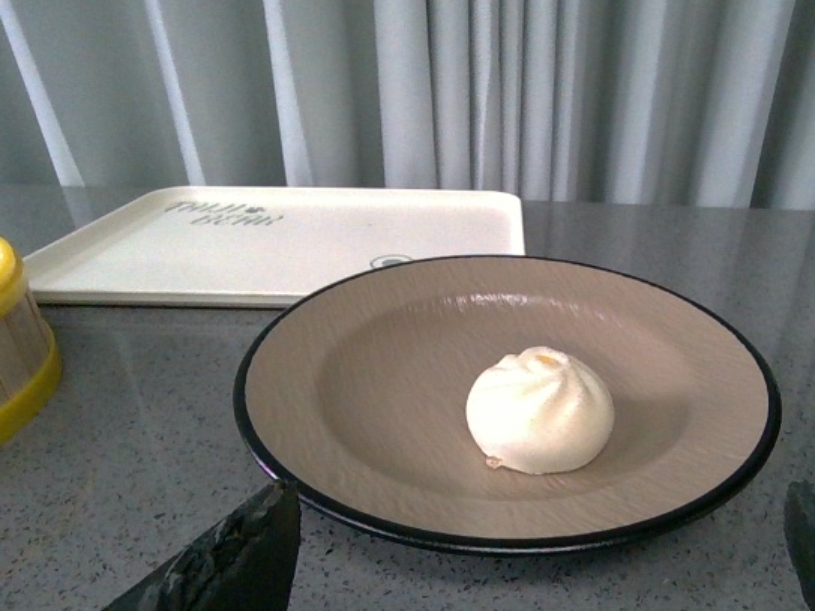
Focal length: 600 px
**How far apart are the jaw tips and the plate at column 351, row 388?
(A) 5.9 cm
(B) 19.2 cm
(C) 10.7 cm**
(B)

